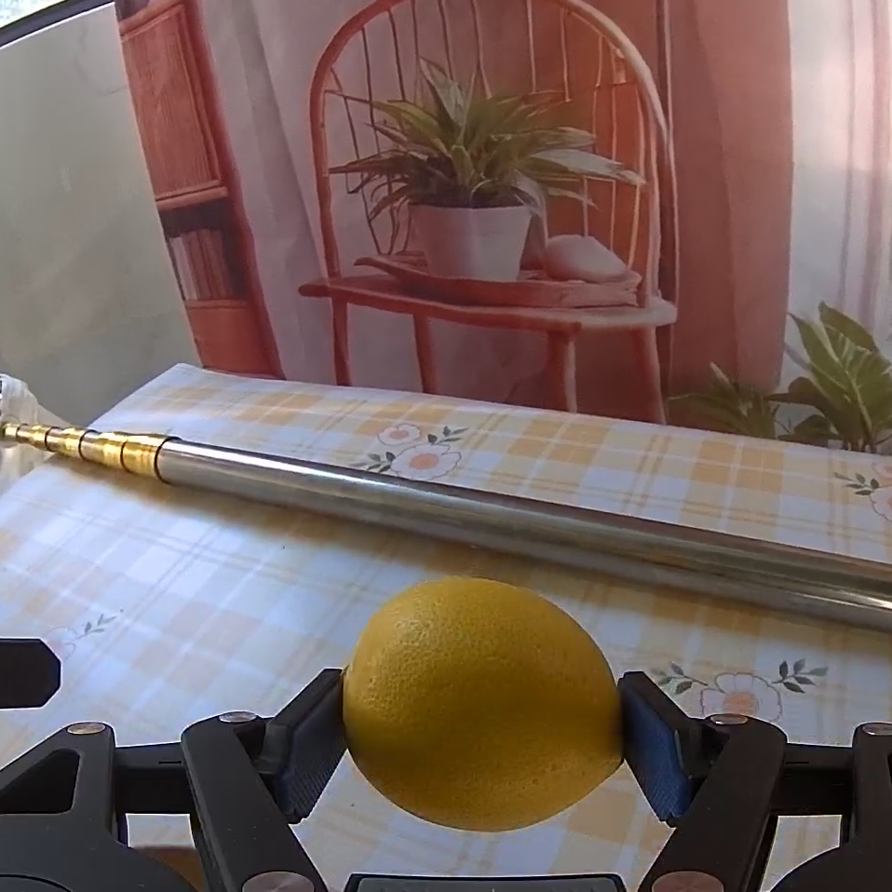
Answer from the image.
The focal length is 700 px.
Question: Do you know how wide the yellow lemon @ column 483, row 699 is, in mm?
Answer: ~50mm

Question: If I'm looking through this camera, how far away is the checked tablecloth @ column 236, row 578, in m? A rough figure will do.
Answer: ~0.34m

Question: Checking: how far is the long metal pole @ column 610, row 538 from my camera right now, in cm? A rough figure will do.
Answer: ~29cm

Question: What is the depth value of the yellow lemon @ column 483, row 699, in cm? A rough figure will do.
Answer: ~11cm

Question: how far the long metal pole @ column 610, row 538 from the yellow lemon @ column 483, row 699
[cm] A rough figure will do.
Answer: ~19cm

